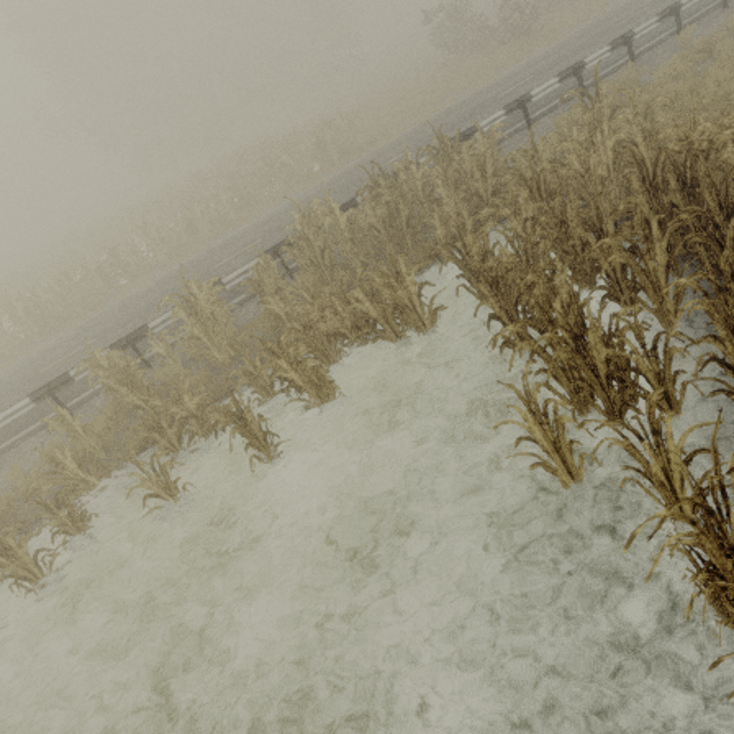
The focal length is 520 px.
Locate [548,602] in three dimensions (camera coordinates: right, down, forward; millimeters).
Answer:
(1680, 2154, 5051)

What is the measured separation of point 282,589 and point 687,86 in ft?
42.4

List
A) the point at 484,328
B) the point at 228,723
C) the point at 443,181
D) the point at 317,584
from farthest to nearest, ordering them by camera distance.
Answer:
the point at 443,181 > the point at 484,328 > the point at 317,584 > the point at 228,723

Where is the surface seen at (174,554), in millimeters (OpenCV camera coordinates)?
(-2941, 2828, 8275)

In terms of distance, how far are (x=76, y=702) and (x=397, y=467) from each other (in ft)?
16.3

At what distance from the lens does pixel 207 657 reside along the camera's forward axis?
6.57 metres

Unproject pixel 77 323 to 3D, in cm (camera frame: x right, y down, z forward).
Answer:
(-1057, -165, 1910)

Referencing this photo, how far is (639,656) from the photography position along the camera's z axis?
172 inches

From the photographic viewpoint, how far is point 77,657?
750 cm

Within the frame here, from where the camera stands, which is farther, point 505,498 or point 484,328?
point 484,328

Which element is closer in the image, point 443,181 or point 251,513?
point 251,513

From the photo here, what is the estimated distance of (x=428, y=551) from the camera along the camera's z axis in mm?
6166

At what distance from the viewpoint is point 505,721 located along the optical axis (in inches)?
179

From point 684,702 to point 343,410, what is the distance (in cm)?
586

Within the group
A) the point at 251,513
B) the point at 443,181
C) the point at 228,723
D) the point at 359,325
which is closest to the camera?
the point at 228,723

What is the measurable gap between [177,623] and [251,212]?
58.5 feet

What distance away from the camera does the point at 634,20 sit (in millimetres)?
18415

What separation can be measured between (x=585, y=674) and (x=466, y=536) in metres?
1.79

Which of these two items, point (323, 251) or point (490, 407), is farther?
point (323, 251)

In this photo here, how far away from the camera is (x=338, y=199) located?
16.5 metres

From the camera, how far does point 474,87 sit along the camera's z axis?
22.8 metres

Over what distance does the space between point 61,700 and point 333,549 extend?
395cm

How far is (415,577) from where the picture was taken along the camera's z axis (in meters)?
6.01
